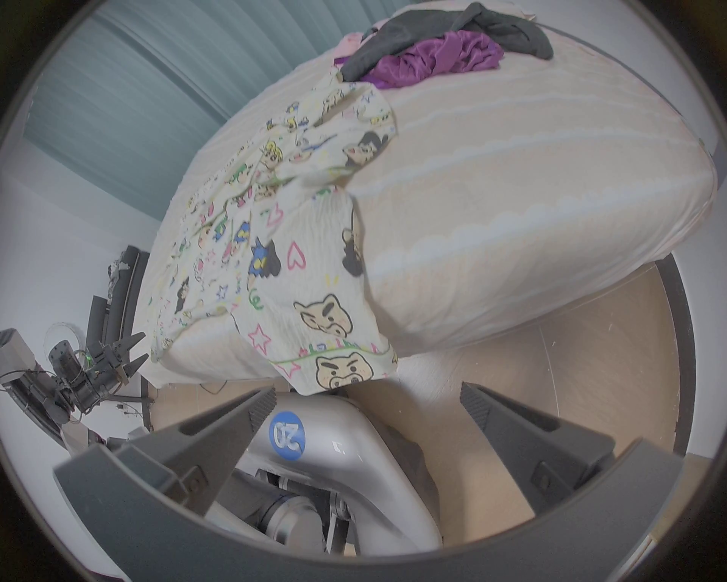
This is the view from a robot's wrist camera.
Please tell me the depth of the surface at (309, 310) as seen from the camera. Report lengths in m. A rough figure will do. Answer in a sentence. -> The estimated depth of the surface at (309, 310) from the camera is 0.15 meters.
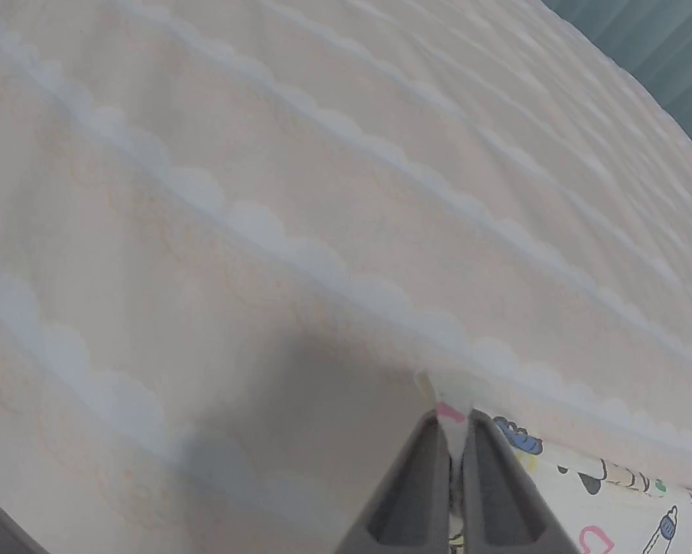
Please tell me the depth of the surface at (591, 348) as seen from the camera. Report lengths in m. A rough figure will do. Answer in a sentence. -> The estimated depth of the surface at (591, 348) from the camera is 0.15 meters.
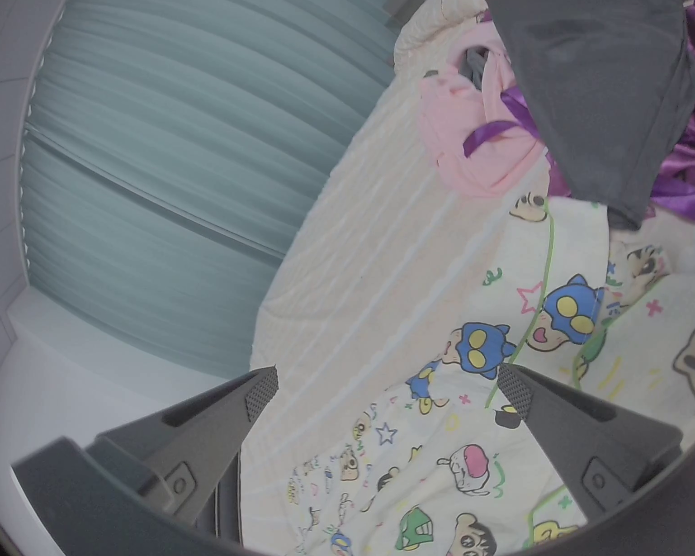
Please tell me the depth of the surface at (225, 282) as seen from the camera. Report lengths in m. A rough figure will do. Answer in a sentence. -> The estimated depth of the surface at (225, 282) from the camera is 1.62 meters.
